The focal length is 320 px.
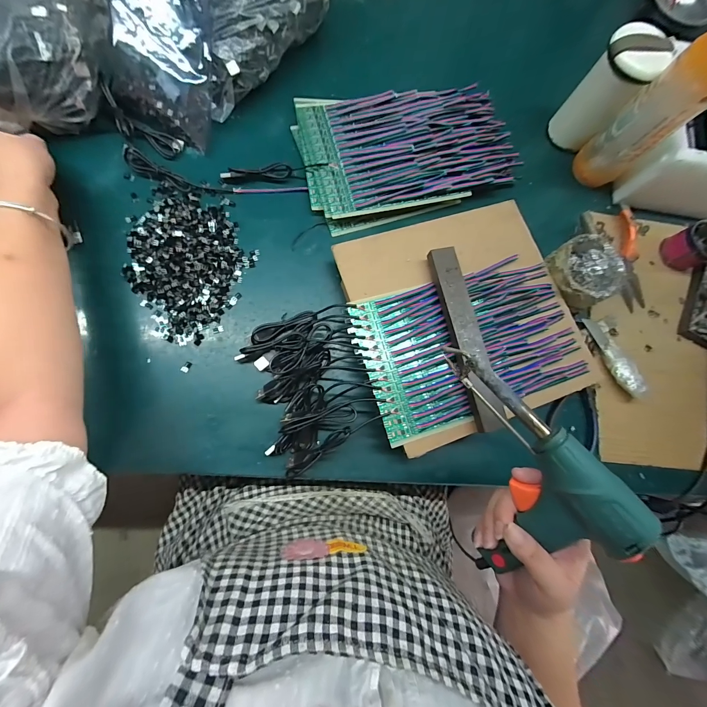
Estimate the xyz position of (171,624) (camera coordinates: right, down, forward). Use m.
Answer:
(-0.109, 0.162, 0.192)

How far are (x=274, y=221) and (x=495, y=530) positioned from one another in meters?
0.419

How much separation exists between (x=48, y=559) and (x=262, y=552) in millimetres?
141

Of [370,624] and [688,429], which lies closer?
[370,624]

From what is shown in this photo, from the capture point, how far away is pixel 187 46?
14.60 inches

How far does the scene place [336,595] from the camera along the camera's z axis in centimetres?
22.0

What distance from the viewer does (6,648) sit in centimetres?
12.8

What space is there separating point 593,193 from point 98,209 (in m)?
0.689

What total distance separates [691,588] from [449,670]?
5.221ft

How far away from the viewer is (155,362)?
358mm

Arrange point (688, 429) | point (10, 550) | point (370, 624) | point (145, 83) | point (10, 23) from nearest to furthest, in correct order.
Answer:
point (10, 550) → point (370, 624) → point (10, 23) → point (145, 83) → point (688, 429)

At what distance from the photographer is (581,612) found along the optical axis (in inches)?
21.27

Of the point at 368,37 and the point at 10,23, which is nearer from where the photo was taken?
the point at 10,23

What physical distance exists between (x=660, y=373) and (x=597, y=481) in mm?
383

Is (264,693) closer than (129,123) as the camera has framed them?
Yes

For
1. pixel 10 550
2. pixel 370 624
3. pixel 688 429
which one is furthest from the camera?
pixel 688 429

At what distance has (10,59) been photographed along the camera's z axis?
320 mm

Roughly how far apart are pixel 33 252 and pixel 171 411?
0.605ft

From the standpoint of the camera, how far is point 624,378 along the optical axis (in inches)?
16.25

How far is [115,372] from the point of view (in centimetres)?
35.6

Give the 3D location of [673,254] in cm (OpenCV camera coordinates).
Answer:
(46.3, -14.3, 46.5)

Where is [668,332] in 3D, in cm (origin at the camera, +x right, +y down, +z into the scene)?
(45.0, -3.0, 45.9)

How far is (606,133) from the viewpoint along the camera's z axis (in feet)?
1.445
